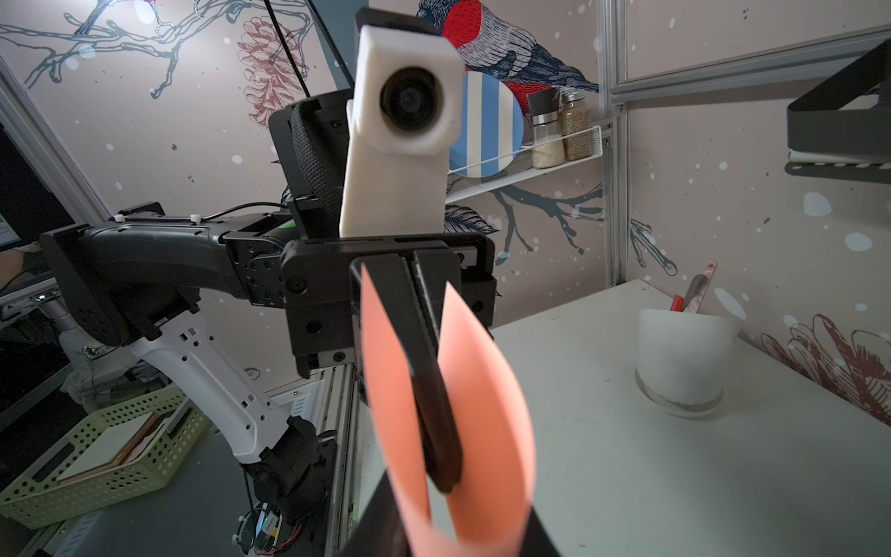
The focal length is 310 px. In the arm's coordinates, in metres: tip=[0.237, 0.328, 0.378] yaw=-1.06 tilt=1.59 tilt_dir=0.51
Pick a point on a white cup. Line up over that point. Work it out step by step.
White cup: at (685, 343)
Going straight down, the gripper lands: below the picture
Gap right in the picture ≈ 0.272 m
Gap up in the picture ≈ 0.274 m
Picture right, in the arm's axes = (cos(yaw), sin(yaw)) = (cos(-1.06), sin(-1.06)) = (0.489, -0.872)
Picture up, in the arm's axes = (-sin(yaw), cos(yaw)) = (0.872, 0.489)
Move = gap right * picture right + gap up * picture up = 0.272 * (0.489, -0.872) + 0.274 * (0.872, 0.489) = (0.372, -0.103) m
Goal = tip + move = (0.237, 0.328) + (0.372, -0.103) = (0.609, 0.225) m
Distance to move = sqrt(0.372^2 + (-0.103)^2) = 0.386 m
Already lined up (within 0.02 m)? 0.386 >= 0.02, so no
